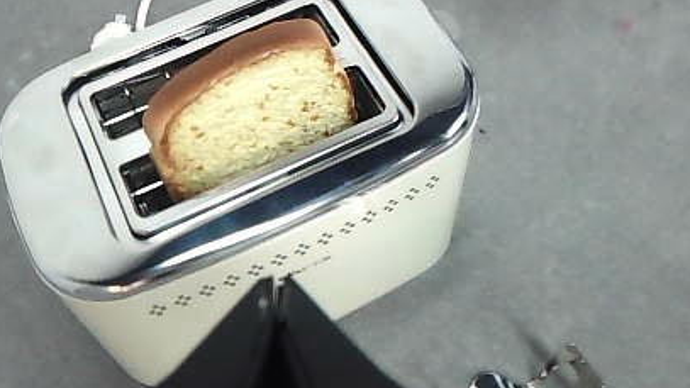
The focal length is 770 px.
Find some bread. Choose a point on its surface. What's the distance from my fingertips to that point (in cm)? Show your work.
Where the fingertips would meet: pixel (274, 302), depth: about 13.3 cm
Bread: pixel (268, 94), depth: about 37.7 cm
Ahead = object depth - fingertip depth = 37.7 - 13.3 = 24.4 cm
Right of the fingertips: about -0.3 cm
Down from the fingertips: about -5.3 cm
Straight-line distance = sqrt(ahead^2 + right^2 + down^2) = sqrt(24.4^2 + (-0.3)^2 + (-5.3)^2) = 25.0 cm
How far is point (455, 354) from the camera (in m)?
0.504
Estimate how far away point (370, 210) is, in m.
0.396
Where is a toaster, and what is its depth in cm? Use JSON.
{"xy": [351, 214], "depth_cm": 38.8}
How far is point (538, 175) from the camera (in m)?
0.566
